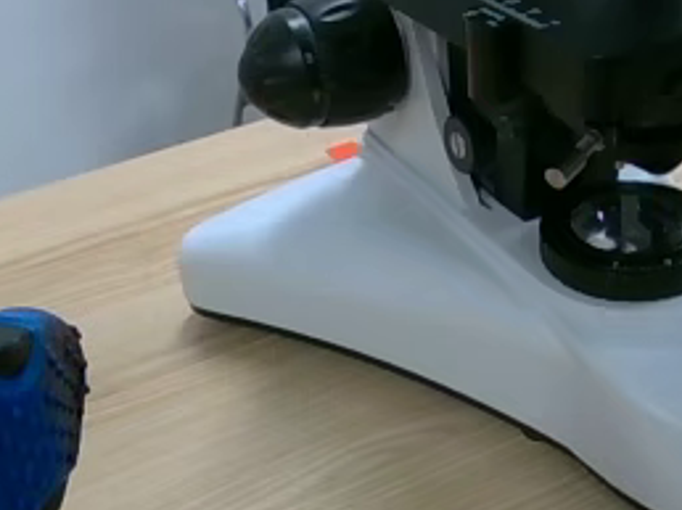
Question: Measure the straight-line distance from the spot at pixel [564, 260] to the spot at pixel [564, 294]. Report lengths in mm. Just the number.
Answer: 13

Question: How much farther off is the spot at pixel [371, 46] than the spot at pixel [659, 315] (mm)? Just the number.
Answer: 58

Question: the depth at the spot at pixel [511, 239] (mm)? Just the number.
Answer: 395

